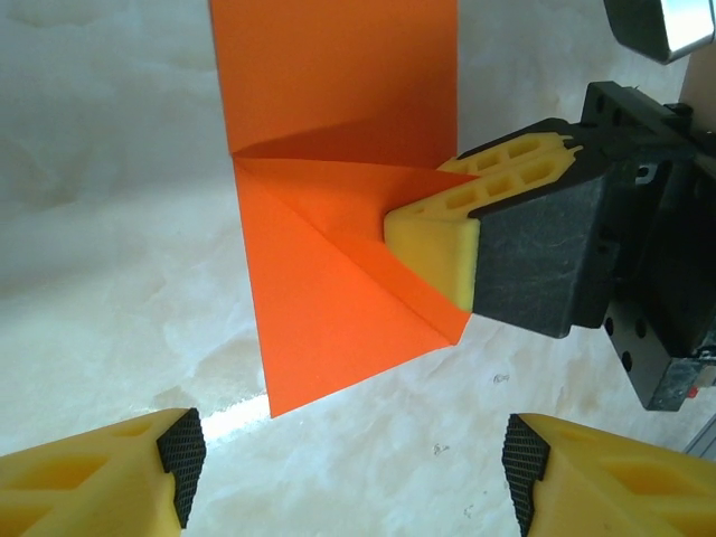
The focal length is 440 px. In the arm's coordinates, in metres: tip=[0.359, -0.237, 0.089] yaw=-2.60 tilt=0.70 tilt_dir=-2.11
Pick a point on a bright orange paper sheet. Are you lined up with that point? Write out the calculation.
Bright orange paper sheet: pixel (339, 90)
Going straight down, the gripper lands at: (226, 346)
Gap right in the picture ~ 0.045 m
Gap up in the picture ~ 0.090 m
Picture right, in the arm's axes = (cos(yaw), sin(yaw)) = (cos(-2.60), sin(-2.60)) = (-0.857, -0.516)
Picture up, in the arm's axes = (-sin(yaw), cos(yaw)) = (0.516, -0.857)
Move = gap right * picture right + gap up * picture up = 0.045 * (-0.857, -0.516) + 0.090 * (0.516, -0.857) = (0.008, -0.100) m
Goal = tip + move = (0.359, -0.237) + (0.008, -0.100) = (0.367, -0.337) m
Distance to move = sqrt(0.008**2 + (-0.100)**2) = 0.100 m
Lined up (within 0.02 m)? 0.100 >= 0.02, so no
